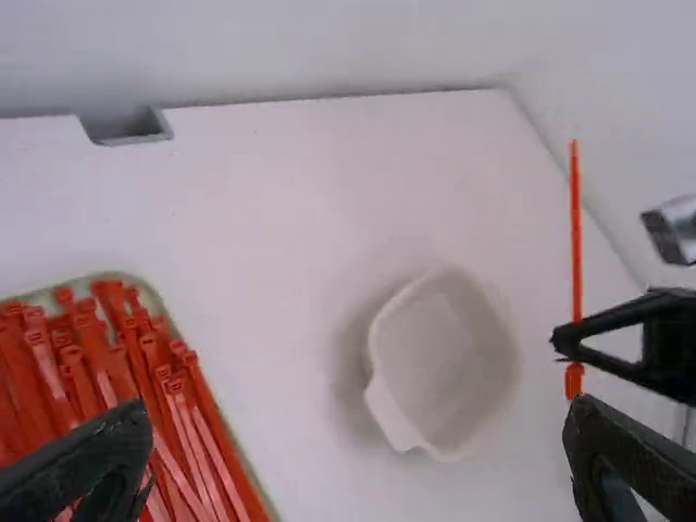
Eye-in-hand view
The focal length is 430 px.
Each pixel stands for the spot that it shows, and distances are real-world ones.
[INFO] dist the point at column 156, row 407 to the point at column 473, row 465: 29 cm.
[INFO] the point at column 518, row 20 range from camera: 67 cm.
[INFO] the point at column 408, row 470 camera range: 36 cm.
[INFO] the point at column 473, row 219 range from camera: 60 cm.
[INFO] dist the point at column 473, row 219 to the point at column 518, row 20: 35 cm.
